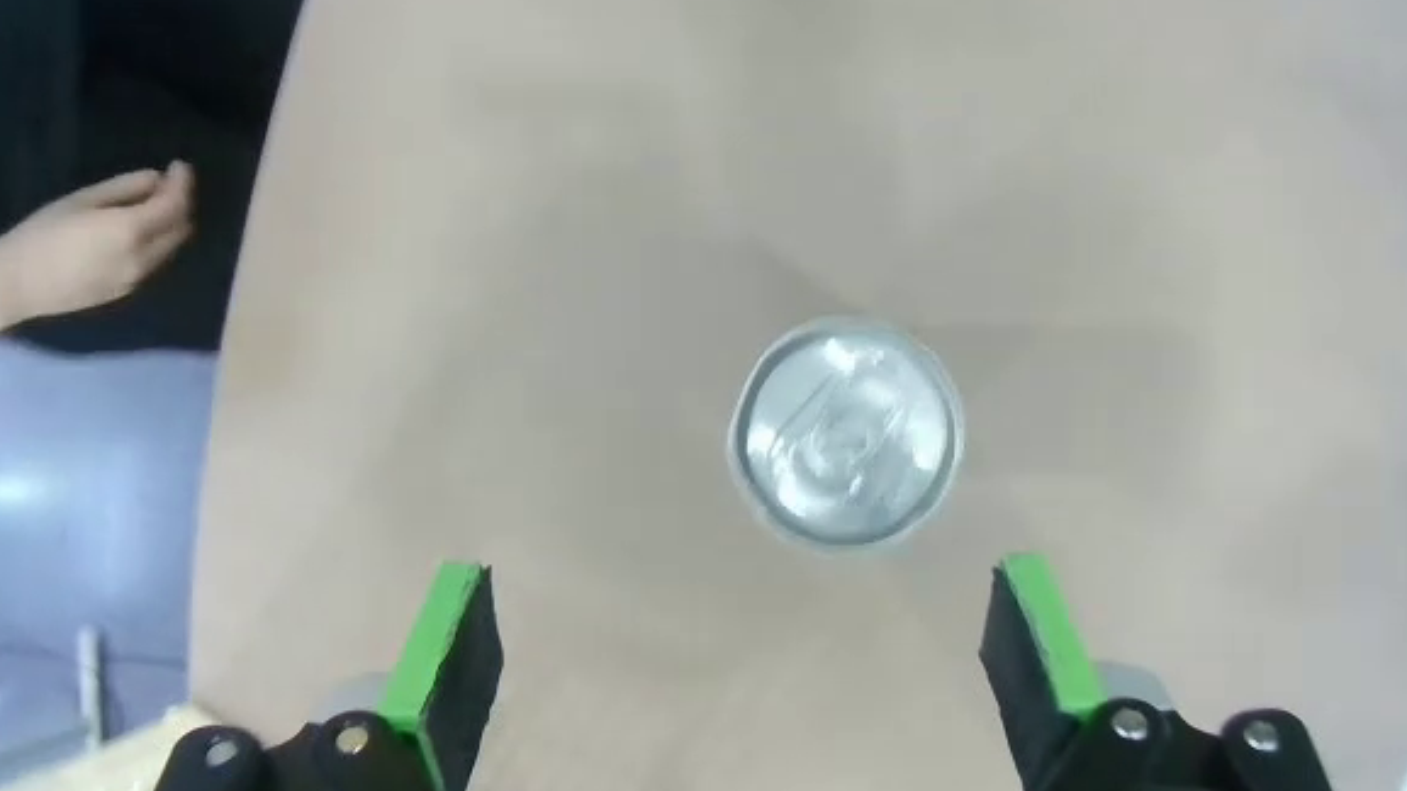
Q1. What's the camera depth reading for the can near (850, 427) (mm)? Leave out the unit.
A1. 195

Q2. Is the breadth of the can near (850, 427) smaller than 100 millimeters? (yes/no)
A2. Yes

